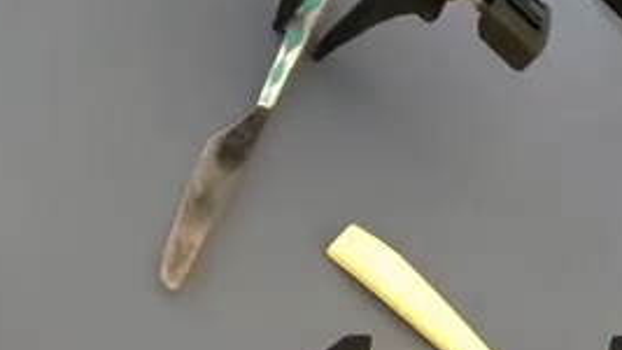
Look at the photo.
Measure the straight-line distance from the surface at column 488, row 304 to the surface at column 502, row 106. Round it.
6 inches.

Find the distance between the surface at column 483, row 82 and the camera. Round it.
18 inches.

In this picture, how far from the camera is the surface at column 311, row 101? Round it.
15 inches.

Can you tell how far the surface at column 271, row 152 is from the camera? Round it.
14 inches.

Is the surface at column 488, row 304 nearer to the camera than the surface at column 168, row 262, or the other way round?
The surface at column 168, row 262.

